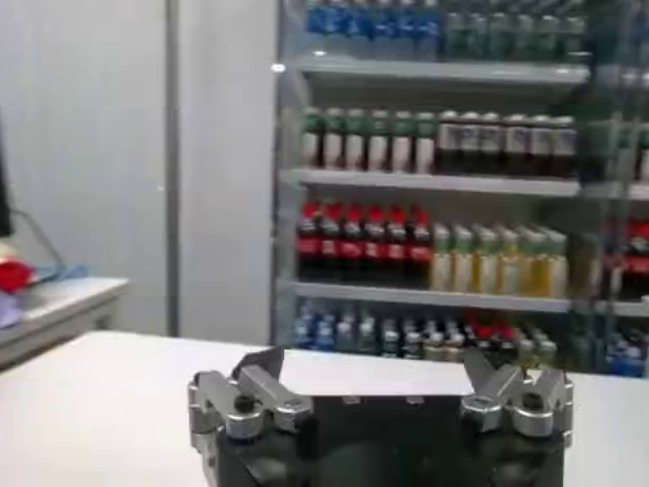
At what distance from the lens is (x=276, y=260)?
132.6cm

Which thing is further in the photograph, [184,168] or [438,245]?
[184,168]

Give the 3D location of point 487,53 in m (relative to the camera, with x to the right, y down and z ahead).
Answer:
(0.514, -0.599, 1.351)

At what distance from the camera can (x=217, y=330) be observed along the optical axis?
2114mm

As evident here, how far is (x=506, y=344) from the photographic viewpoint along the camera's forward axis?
1.326 m

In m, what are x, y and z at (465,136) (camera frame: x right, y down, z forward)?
(0.442, -0.332, 1.341)

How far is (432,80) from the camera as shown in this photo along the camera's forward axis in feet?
4.591

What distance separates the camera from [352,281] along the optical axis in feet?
4.637

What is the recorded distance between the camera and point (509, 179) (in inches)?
51.07

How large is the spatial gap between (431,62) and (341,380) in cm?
114.0

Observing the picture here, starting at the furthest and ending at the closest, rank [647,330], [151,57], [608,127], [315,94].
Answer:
[151,57] > [315,94] > [647,330] > [608,127]

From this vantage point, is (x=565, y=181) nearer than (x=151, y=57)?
Yes

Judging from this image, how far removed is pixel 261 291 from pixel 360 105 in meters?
0.949

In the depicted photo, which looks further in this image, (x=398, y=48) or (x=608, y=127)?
(x=398, y=48)

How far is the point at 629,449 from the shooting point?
0.446m

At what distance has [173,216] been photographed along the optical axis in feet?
6.821

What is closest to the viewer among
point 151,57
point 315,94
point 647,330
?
point 647,330

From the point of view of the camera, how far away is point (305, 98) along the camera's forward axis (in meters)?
1.582

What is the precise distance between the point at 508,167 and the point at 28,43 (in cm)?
220.9

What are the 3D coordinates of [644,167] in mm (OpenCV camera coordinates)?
(985, -235, 1283)

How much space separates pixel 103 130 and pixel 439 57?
1.571 metres

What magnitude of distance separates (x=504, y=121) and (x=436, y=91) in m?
0.310

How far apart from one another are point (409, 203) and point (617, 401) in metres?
1.155
